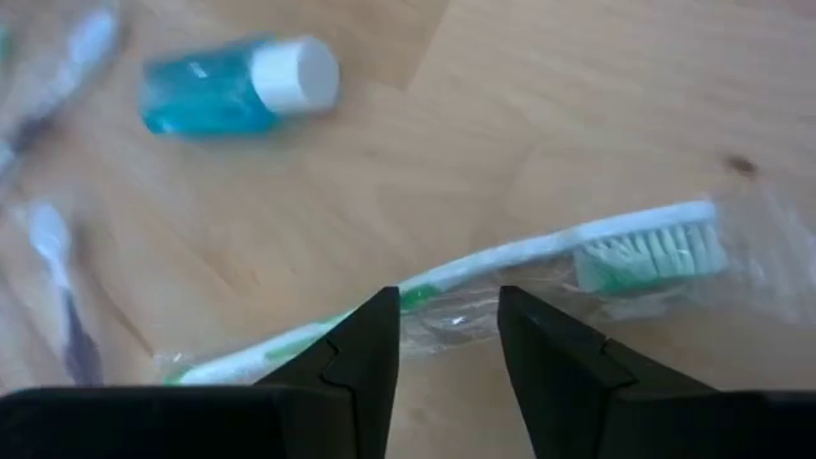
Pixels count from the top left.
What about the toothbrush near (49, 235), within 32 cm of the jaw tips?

yes

